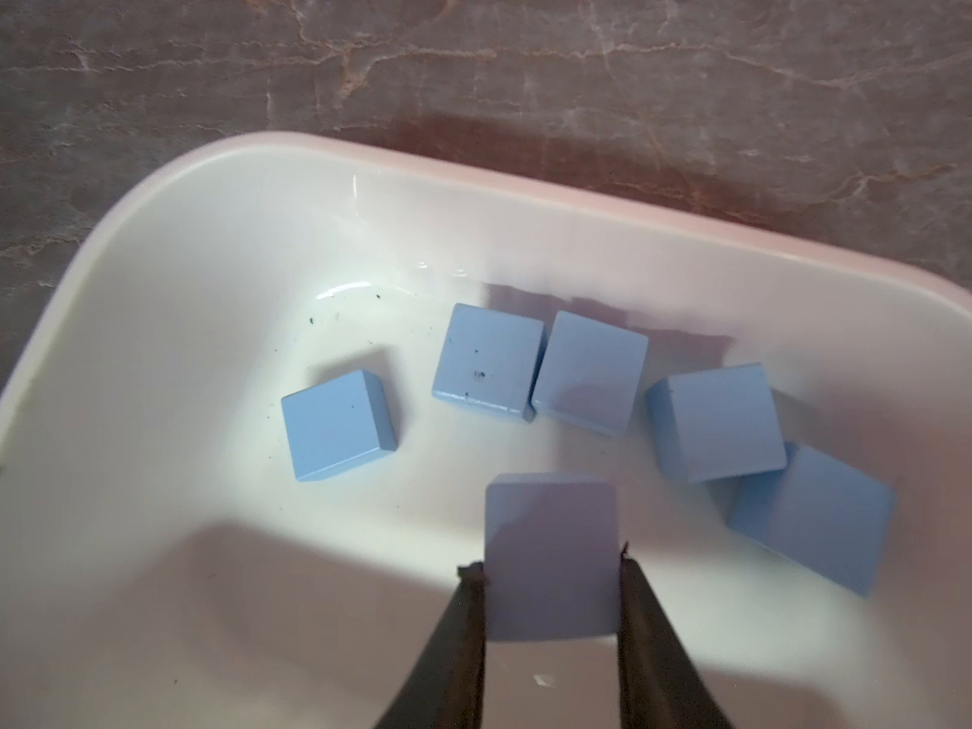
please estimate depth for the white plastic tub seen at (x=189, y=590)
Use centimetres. 13.6
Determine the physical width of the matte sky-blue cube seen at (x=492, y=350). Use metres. 0.030
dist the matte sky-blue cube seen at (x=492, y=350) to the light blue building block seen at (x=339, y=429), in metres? 0.060
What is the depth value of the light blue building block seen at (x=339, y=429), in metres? 0.140
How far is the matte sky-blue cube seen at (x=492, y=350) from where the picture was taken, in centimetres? 12.9
